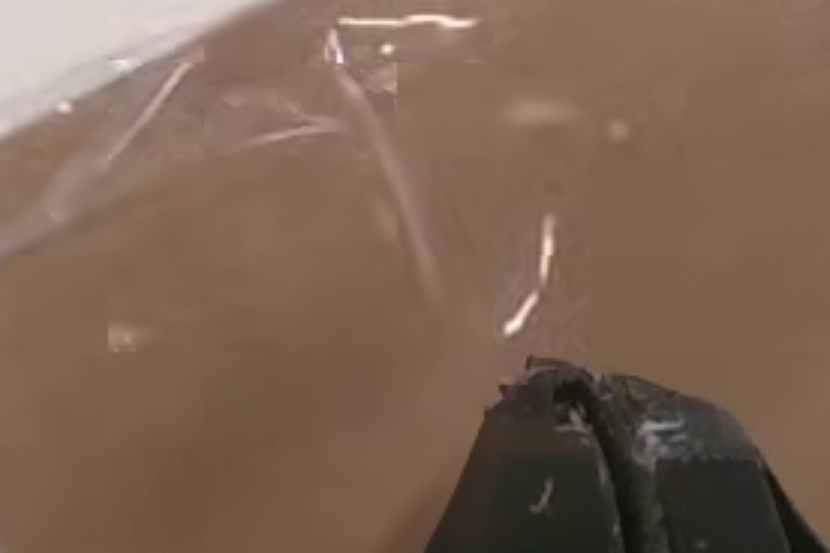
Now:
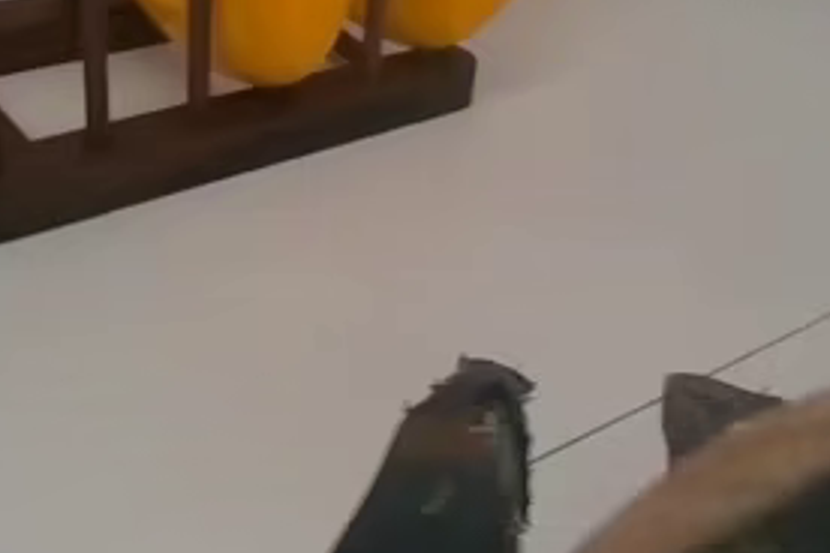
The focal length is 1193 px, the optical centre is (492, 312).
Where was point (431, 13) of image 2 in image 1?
out of view
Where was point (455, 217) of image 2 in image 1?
out of view
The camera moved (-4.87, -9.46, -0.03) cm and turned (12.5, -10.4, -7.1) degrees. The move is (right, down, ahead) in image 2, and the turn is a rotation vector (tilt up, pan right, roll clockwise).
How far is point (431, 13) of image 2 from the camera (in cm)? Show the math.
Same point in image 1: out of view, so can't triangulate
Depth by eye: about 40.6 cm
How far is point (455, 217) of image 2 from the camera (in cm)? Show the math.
Same point in image 1: out of view, so can't triangulate
Depth by eye: about 40.4 cm
